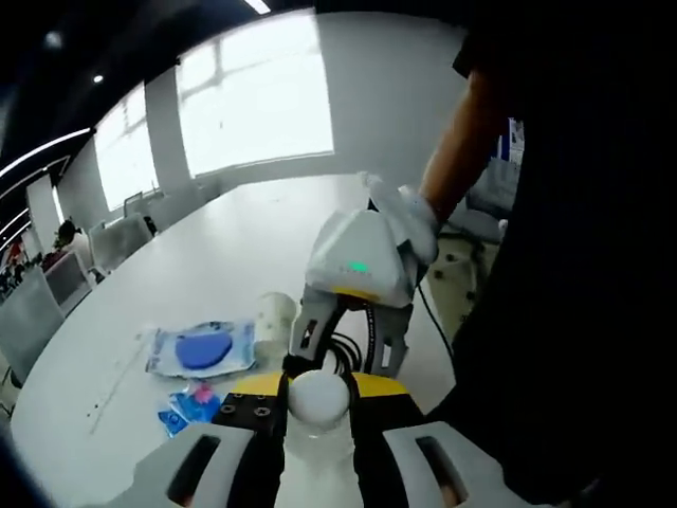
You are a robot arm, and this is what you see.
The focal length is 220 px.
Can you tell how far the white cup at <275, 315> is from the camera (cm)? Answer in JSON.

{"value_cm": 32}

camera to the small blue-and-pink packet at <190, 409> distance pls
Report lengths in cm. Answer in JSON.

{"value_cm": 24}

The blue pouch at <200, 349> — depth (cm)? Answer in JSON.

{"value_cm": 33}

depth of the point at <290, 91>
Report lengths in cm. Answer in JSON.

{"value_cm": 160}

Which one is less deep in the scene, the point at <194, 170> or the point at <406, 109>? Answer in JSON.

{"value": "point at <406, 109>"}

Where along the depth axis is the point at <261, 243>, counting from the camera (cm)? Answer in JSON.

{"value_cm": 68}

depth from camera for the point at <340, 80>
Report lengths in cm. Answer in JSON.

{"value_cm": 145}

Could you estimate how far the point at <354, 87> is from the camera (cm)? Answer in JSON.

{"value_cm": 146}

